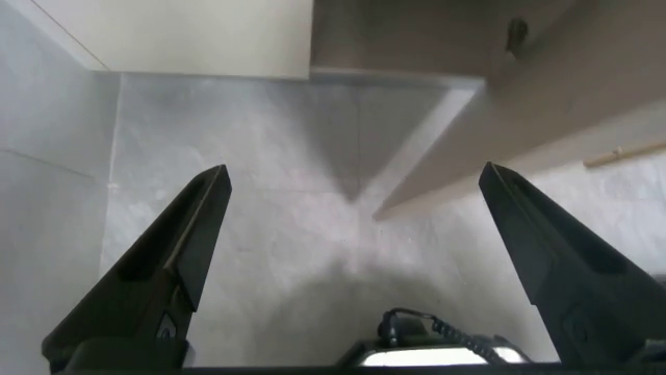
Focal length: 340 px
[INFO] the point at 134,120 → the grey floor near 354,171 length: 51.1 centimeters
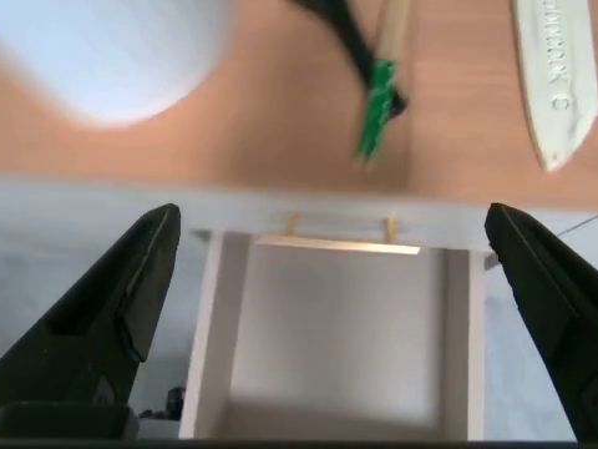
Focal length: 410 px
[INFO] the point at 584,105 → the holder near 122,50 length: 29.0 centimeters
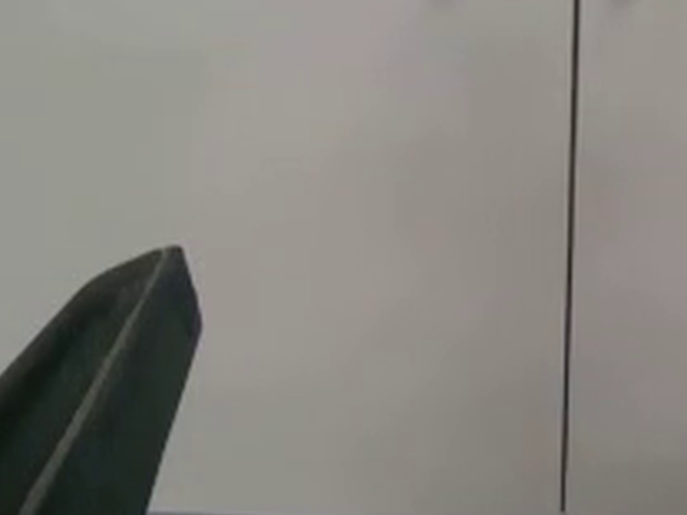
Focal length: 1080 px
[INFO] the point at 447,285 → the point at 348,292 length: 5.7 centimeters
